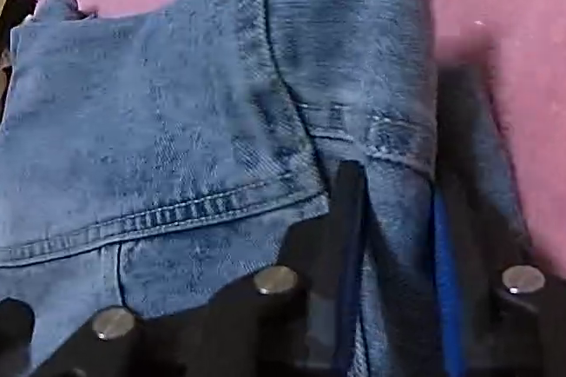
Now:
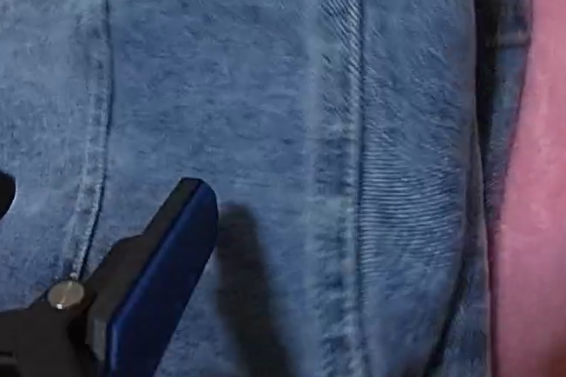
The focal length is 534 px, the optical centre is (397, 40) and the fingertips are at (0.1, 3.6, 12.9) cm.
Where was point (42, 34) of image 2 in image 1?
[74, 309]
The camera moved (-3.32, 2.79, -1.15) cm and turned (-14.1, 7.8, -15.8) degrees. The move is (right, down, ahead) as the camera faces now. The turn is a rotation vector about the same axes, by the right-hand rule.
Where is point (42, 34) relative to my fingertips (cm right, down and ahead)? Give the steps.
Same point in image 1: (74, 309)
Lens distortion: too large to triangulate
Depth by eye ≈ 15.9 cm
Right of the camera ≈ -12.6 cm
Down from the camera ≈ -0.2 cm
Offset = (right, down, depth) − fingertips = (-12.6, -0.2, 15.9) − (0.1, 3.6, 12.9) = (-12.7, -3.8, 3.0) cm
Between the fingers? no
